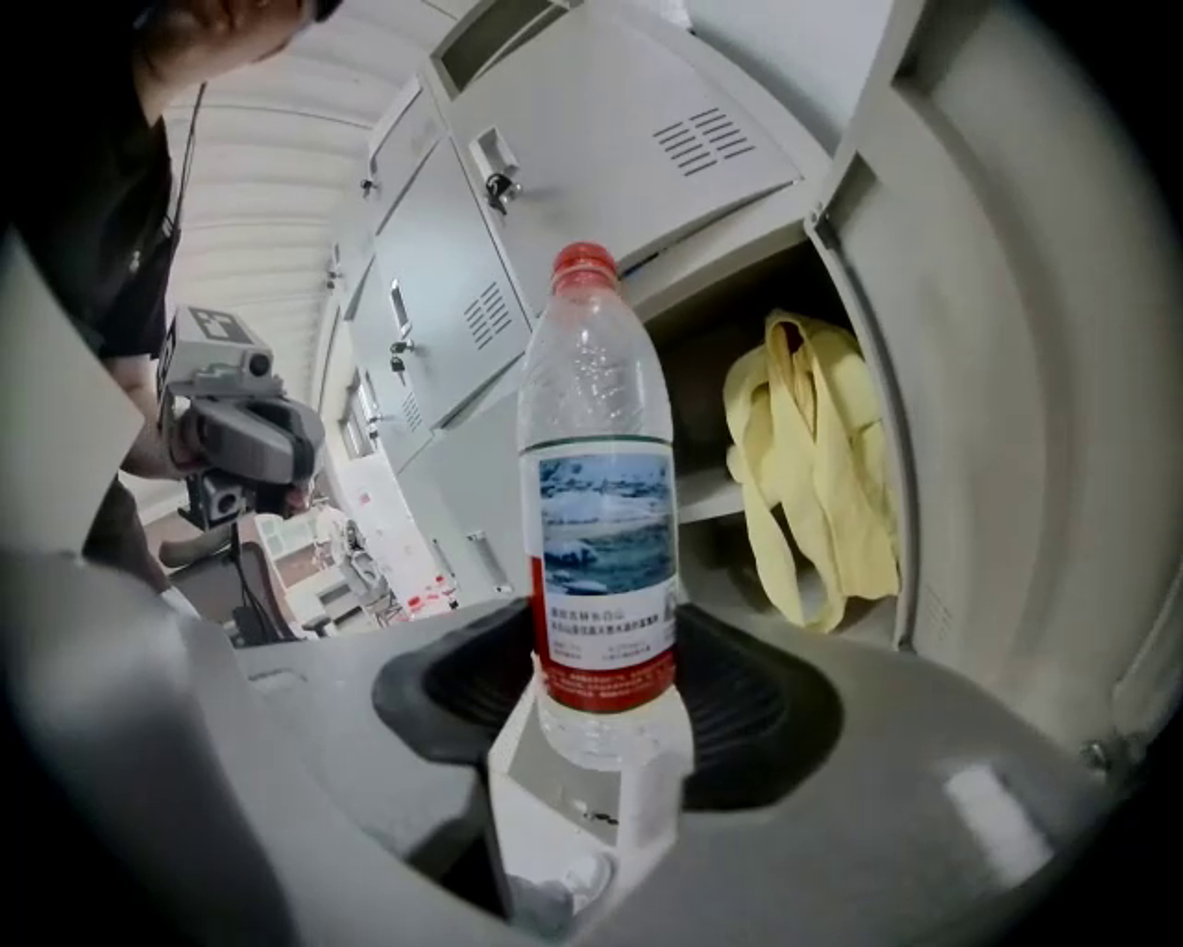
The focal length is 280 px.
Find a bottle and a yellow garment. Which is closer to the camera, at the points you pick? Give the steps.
Bottle: pixel (594, 402), depth: about 9.0 cm
Yellow garment: pixel (803, 413), depth: about 24.5 cm
Depths: 9.0 < 24.5
Closer: bottle
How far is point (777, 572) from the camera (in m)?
0.27
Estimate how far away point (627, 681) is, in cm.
7.9
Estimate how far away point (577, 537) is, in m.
0.09
